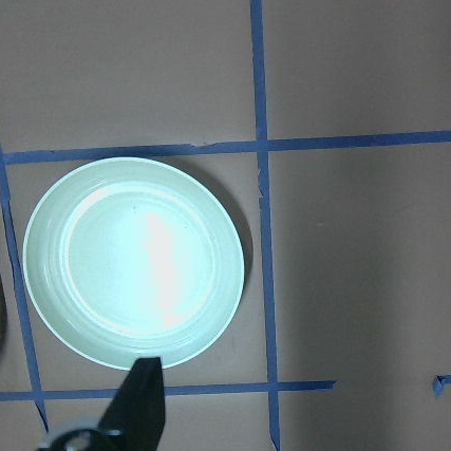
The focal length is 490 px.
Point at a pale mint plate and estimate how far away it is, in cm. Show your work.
Position in the image: (133, 252)
Opposite edges: (23, 262), (243, 262)
Size in the image = 243 - 23 = 220 px
True size ≈ 19.8 cm
Distance from the camera = focal length × true size / size in the image = 490 × 19.8 / 220 = 44.1 cm
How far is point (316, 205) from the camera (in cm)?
45.2
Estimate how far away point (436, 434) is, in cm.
50.8
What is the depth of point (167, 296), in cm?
46.5
